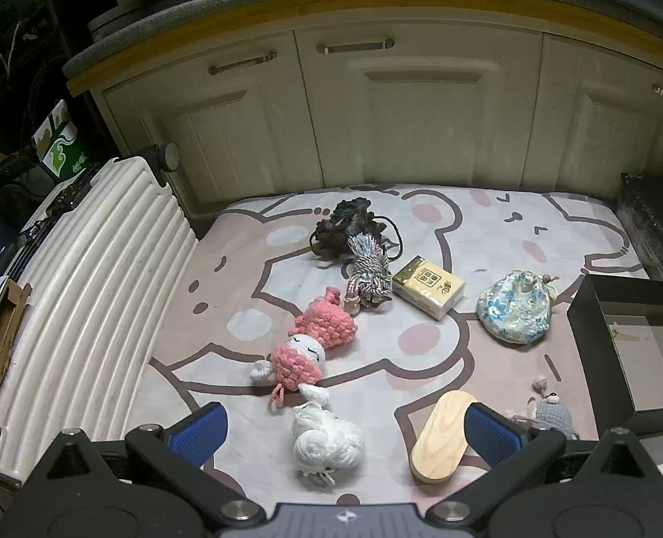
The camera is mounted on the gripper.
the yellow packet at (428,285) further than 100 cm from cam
Nope
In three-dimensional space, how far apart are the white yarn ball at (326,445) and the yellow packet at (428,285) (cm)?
Approx. 21.5 cm
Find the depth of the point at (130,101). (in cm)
Approx. 49.1 cm
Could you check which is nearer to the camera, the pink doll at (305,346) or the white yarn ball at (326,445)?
The white yarn ball
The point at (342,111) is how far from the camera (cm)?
Approx. 51.3 cm
